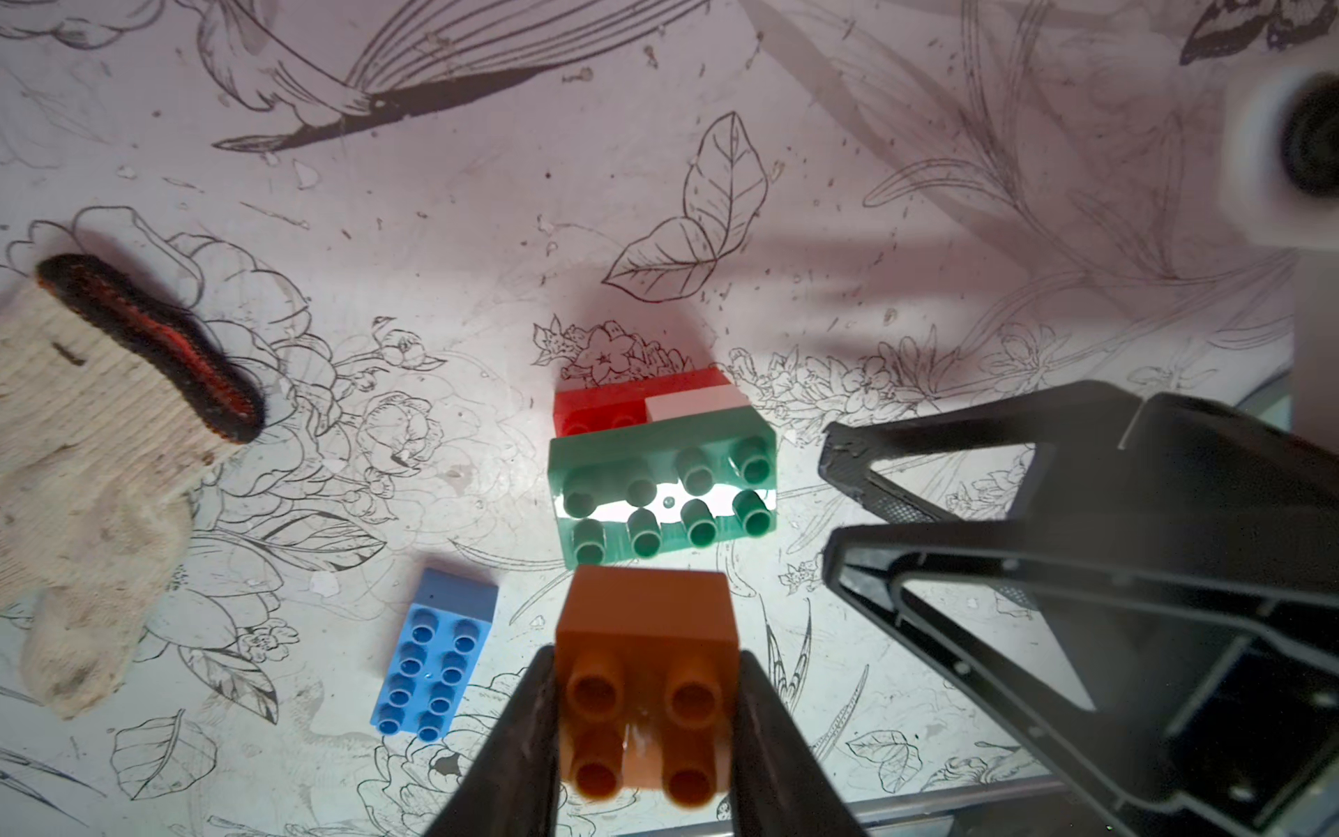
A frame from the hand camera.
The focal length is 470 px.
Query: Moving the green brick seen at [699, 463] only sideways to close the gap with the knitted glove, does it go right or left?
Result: left
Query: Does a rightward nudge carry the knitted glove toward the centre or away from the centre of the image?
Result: toward the centre
